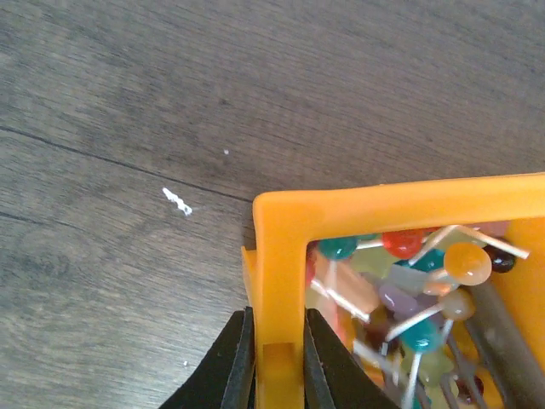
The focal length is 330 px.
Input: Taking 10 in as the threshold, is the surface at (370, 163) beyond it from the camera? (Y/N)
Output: N.
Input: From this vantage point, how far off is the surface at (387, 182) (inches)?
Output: 6.0 in.
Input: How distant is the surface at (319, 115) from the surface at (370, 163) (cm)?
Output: Best guess: 3.1 cm.
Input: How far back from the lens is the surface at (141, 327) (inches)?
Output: The camera is 5.6 in from the surface at (141, 327).
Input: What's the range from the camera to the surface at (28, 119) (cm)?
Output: I'd say 12.8 cm.
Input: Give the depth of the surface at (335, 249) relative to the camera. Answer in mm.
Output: Roughly 123 mm.
